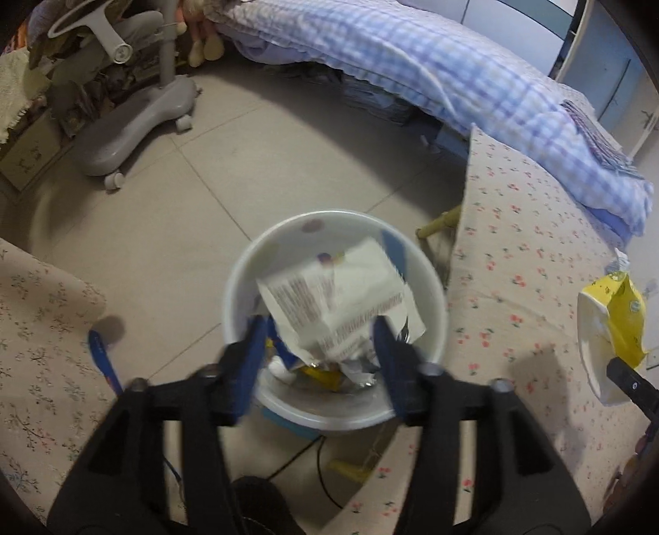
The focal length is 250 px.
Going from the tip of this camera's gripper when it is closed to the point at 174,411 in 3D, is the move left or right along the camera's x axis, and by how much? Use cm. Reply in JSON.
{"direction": "left", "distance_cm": 4.5}

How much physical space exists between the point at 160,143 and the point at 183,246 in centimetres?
48.2

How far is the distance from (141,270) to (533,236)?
2.430ft

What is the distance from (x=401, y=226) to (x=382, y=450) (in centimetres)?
51.7

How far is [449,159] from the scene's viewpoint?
2.499 ft

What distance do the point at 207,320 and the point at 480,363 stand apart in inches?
18.56

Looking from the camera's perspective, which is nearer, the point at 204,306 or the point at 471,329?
the point at 471,329

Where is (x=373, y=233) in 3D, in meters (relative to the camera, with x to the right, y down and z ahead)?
(0.051, -0.024, 0.236)

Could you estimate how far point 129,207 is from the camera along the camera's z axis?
1.876ft

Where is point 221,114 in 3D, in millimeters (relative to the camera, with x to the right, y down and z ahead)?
(-363, -534, 777)

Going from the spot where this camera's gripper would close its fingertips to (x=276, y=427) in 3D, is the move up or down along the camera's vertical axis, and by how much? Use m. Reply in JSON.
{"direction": "down", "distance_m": 0.278}

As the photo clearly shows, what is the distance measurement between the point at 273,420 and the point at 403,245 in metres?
0.28

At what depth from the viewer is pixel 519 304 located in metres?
0.19

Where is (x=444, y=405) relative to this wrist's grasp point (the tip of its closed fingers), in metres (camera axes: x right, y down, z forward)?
(0.035, 0.006, -0.074)

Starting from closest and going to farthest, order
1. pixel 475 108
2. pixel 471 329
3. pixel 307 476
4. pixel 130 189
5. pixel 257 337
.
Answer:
pixel 257 337 < pixel 471 329 < pixel 307 476 < pixel 475 108 < pixel 130 189

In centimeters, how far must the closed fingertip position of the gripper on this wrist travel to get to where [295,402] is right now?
8.9

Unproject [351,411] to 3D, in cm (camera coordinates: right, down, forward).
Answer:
(2.4, 11.6, 16.7)

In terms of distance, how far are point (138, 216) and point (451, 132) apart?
102.9 centimetres

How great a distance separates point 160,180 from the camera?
2.035 ft

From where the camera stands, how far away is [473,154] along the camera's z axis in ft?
0.98

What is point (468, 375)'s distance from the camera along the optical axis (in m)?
0.17

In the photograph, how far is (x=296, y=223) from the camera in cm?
22.1

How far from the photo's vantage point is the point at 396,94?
510 millimetres

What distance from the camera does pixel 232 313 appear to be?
17.8cm

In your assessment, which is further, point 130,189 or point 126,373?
point 130,189

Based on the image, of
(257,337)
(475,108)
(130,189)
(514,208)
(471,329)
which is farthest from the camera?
(130,189)

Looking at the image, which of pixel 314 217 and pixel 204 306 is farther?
pixel 204 306
